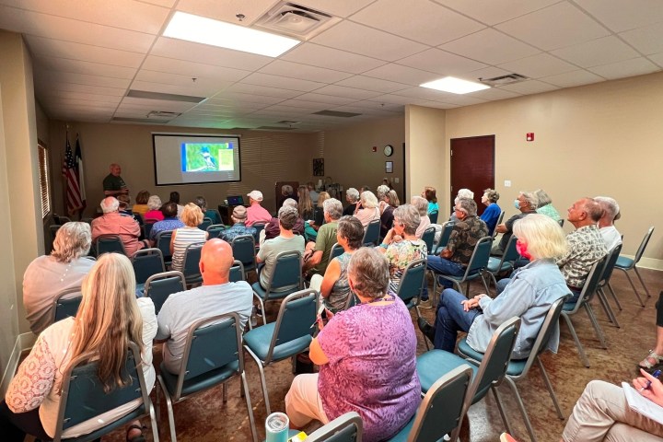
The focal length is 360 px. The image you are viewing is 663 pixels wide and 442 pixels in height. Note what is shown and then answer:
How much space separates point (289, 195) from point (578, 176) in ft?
17.5

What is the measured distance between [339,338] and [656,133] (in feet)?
21.0

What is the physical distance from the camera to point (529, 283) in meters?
2.08

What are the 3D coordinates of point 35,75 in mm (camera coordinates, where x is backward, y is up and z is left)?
(-4559, 1836, 3749)

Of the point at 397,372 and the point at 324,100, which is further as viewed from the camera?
the point at 324,100

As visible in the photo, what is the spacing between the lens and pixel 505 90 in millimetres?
6172

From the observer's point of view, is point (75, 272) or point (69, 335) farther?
point (75, 272)

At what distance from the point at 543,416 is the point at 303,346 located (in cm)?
160

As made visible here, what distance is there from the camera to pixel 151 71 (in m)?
4.51

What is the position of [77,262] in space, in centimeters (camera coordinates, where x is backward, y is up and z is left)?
(-264, -31, 186)

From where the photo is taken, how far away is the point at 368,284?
1625mm

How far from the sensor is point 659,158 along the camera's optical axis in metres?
5.34

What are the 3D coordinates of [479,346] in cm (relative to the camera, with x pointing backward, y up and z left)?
(-219, -76, -90)

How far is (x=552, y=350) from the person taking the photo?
2326 mm

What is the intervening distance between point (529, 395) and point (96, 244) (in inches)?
174

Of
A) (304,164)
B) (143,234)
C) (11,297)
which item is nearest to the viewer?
(11,297)

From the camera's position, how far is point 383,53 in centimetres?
404

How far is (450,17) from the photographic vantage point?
307 cm

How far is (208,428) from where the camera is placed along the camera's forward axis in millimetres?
2211

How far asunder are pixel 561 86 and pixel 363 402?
6.50 meters

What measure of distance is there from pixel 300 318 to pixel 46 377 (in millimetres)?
1247

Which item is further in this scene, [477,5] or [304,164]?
[304,164]

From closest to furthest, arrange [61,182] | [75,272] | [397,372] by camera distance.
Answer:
[397,372] → [75,272] → [61,182]
